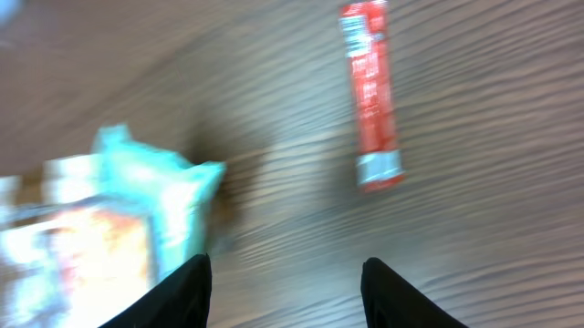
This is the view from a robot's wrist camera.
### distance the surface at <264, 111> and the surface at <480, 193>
20.2 cm

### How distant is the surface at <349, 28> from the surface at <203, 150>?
17.2 cm

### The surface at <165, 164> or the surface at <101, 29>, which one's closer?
the surface at <165, 164>

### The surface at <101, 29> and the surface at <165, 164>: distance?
20.1 cm

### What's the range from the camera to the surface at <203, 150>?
28.8 cm

